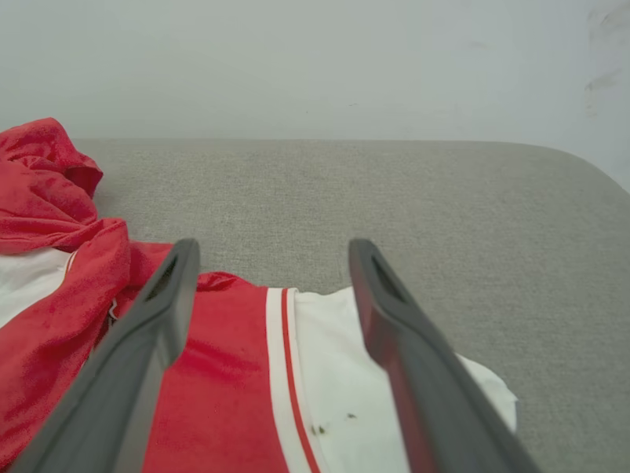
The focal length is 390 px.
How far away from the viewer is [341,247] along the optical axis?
11.82 inches

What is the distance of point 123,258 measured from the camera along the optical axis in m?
0.224

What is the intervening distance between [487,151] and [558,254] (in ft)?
0.588

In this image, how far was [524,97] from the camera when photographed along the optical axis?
60.4cm

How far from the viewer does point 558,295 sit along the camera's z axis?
285 millimetres

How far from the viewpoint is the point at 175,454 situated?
176 mm

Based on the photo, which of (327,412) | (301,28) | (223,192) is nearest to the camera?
(327,412)

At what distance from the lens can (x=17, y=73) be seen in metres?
0.532

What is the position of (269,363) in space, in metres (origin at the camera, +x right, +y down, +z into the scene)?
(-0.026, 0.071, 0.215)

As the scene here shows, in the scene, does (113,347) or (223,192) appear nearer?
(113,347)

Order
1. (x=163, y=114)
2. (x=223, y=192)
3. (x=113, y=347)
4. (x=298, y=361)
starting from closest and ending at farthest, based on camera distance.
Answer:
(x=113, y=347), (x=298, y=361), (x=223, y=192), (x=163, y=114)

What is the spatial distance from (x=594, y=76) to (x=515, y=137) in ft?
0.422

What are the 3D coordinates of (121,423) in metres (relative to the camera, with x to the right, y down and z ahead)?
(-0.031, 0.030, 0.058)

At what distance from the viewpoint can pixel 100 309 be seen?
204 millimetres

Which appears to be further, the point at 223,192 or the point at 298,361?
the point at 223,192

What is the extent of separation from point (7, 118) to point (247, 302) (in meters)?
0.629

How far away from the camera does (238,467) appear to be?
0.570 feet

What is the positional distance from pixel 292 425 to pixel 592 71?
0.664m

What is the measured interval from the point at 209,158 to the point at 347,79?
0.894 feet

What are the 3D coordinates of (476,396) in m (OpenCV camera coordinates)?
(0.027, 0.027, 0.069)

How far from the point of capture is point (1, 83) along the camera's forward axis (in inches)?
21.26

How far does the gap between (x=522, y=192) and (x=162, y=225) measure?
0.330 metres

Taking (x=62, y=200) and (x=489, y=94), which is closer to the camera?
(x=62, y=200)
